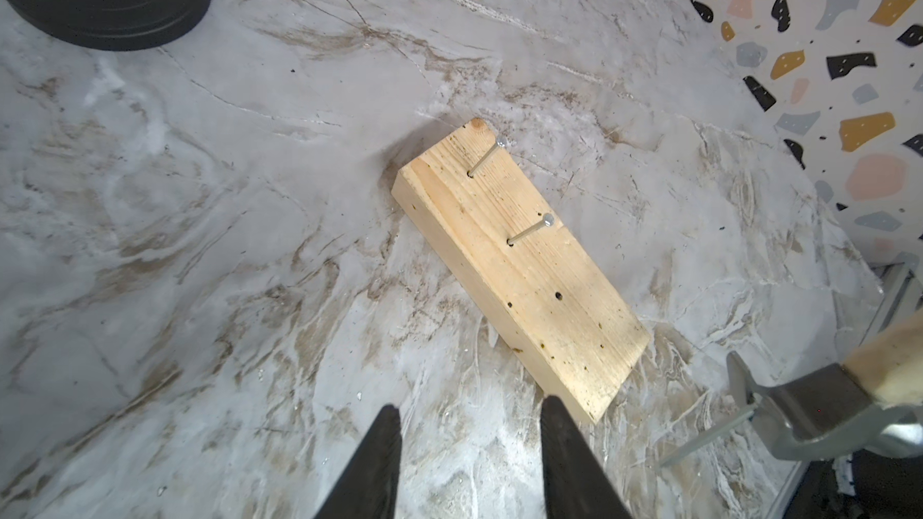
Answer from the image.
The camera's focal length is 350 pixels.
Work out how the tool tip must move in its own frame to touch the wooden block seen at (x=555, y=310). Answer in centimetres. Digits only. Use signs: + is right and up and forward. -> +6.5, -6.5, +12.1
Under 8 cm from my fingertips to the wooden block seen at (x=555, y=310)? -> No
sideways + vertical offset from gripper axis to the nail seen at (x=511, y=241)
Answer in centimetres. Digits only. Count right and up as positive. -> +3.5, -2.6
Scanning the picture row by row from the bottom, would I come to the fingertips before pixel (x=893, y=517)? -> No
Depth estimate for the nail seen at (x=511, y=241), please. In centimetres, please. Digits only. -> 23.2
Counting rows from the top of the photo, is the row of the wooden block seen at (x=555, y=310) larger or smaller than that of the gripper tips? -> Smaller
